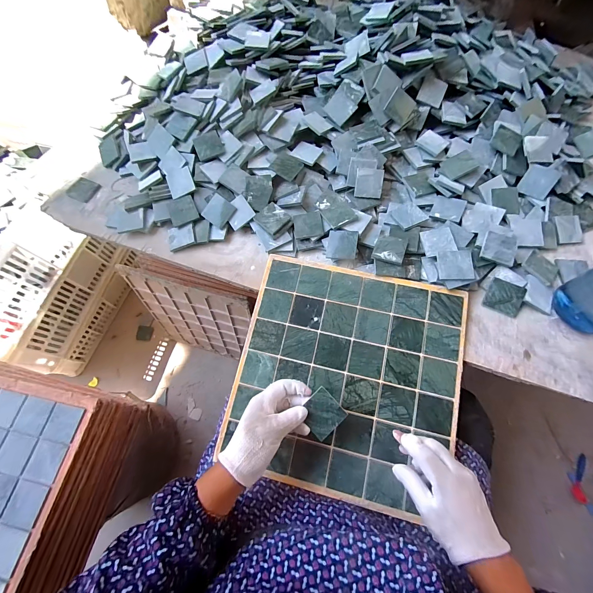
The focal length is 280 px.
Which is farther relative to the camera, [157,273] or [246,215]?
[157,273]

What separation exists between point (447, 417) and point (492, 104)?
0.585 metres

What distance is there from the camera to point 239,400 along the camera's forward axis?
427mm

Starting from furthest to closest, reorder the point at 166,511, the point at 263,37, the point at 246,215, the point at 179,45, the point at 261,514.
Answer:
the point at 179,45 > the point at 263,37 > the point at 246,215 > the point at 261,514 > the point at 166,511

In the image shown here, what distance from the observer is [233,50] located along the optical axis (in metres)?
0.554

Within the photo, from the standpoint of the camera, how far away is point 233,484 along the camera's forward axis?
12.01 inches

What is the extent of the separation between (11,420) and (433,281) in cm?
69.4

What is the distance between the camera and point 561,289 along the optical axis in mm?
435

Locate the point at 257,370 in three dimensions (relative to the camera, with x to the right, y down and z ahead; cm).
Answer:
(-6.2, 11.7, 43.6)

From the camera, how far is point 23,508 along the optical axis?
1.227ft

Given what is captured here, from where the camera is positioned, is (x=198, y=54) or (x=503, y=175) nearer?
(x=503, y=175)

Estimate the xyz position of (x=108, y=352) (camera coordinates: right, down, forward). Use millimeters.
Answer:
(-621, 186, 911)

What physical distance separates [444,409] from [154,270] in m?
0.643

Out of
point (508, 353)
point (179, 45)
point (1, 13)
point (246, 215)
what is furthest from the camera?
point (1, 13)

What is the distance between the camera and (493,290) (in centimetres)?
44.0

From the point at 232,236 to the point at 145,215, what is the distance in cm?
16.7

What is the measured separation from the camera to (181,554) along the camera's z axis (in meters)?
0.265

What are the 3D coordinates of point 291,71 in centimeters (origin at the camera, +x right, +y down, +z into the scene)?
(-1.0, -45.7, 56.2)

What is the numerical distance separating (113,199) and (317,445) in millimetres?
583

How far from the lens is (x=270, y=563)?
29.0 cm

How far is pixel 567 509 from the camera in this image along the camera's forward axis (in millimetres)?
732

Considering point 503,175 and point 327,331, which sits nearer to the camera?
point 327,331

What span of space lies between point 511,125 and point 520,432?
2.716 feet
